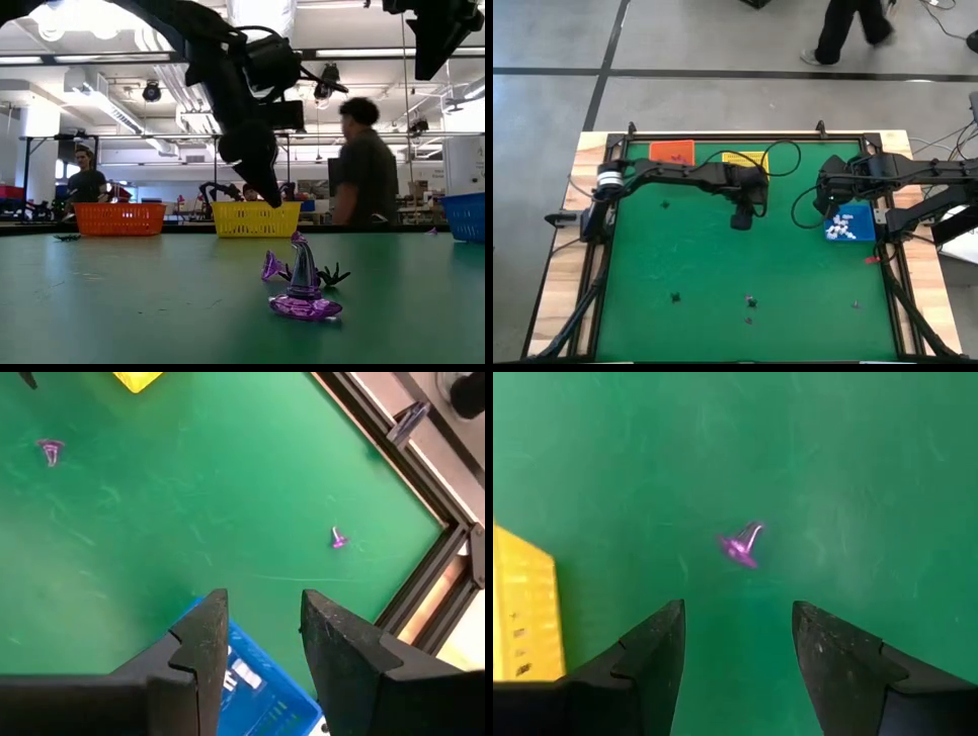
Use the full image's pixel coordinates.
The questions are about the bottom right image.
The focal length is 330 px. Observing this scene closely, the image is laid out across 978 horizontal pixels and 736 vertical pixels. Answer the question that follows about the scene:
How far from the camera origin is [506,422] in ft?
0.555

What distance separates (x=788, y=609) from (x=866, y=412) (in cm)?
10.0

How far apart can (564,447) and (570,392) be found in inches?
1.19

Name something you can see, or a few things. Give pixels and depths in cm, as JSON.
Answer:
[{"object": "purple trinket", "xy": [740, 546], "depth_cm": 15.8}]

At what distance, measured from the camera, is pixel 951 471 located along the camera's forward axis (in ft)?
0.514

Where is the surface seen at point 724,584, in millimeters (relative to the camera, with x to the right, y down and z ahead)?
(-5, 15, 158)

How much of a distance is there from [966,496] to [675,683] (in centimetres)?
15.1

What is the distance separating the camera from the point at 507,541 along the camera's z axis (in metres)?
0.120

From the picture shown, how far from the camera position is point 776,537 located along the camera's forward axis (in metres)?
0.158

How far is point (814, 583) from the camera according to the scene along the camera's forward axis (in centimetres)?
15.6

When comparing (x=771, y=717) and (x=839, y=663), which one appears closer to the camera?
(x=839, y=663)

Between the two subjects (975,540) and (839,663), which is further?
(975,540)

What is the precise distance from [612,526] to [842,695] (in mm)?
132

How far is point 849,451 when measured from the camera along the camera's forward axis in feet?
0.524

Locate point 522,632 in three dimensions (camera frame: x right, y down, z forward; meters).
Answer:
(-0.083, 0.030, 0.120)

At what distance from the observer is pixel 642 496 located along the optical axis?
163mm

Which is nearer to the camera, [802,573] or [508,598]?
[508,598]

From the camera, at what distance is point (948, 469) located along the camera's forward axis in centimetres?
15.7
